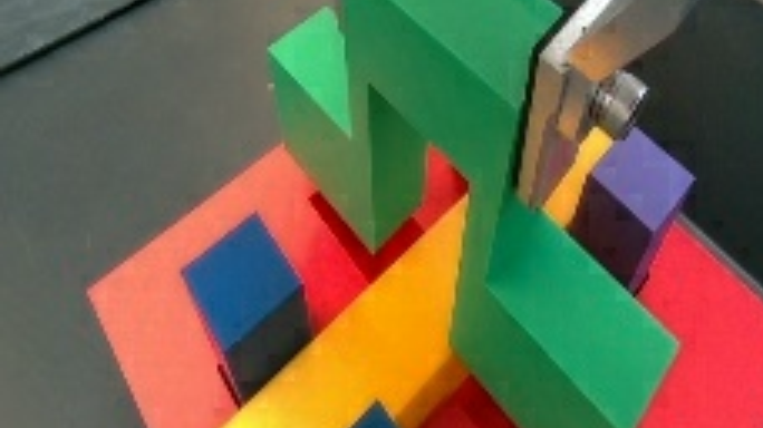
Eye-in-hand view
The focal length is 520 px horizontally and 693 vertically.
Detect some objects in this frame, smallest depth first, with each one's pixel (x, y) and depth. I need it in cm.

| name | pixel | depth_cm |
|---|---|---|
| blue block | [249, 295] | 17.2 |
| purple block | [630, 198] | 19.6 |
| yellow block | [563, 202] | 22.9 |

